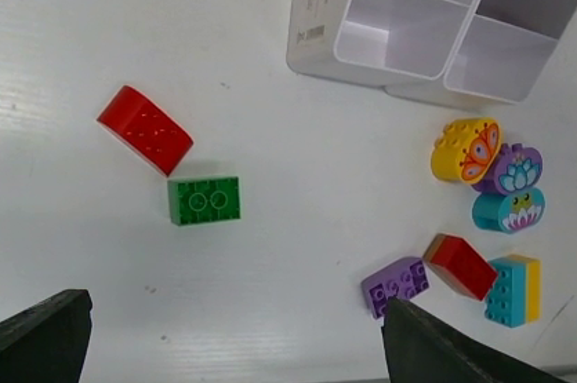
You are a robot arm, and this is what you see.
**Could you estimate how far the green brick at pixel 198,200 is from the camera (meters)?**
0.388

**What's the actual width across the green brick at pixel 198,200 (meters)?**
0.031

